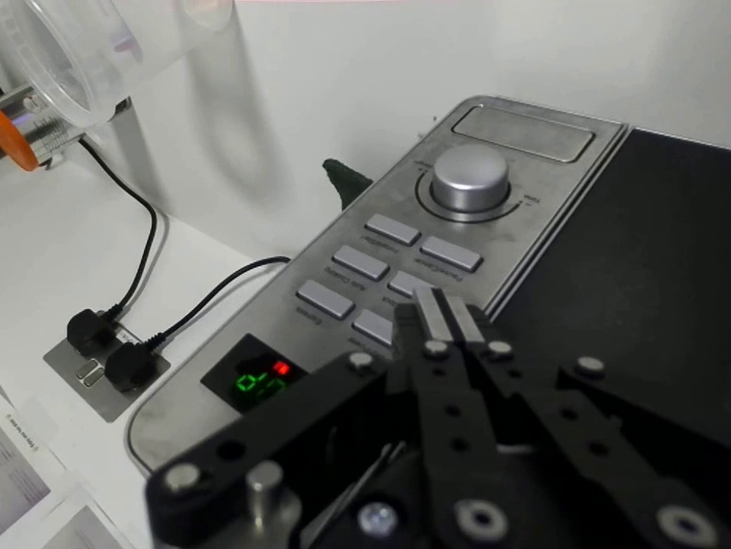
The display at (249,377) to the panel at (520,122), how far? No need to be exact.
About 18 cm.

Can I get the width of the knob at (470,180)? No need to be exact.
Probably around 3 cm.

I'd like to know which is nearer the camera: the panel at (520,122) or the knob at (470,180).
The knob sits closer.

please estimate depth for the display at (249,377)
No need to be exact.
I'd estimate 18 cm.

